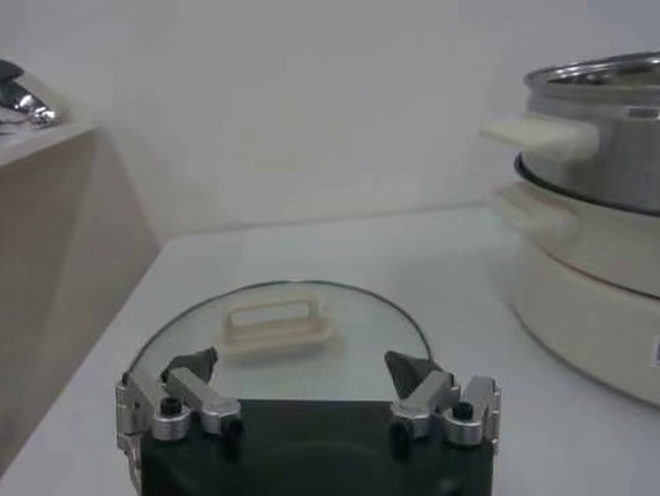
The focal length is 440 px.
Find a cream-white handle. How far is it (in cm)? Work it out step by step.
Location: (562, 140)
Endpoints: (484, 128), (598, 146)
Size in pixels = sqrt((598 - 484)**2 + (146 - 128)**2) = 115 px
Physical size ~ 8.0 cm
Distance from the camera = focal length * physical size / size in pixels = 440 * 8.0 / 115 = 30.6 cm
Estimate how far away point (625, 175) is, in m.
0.28
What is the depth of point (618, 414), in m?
0.32
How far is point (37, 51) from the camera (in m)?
0.63
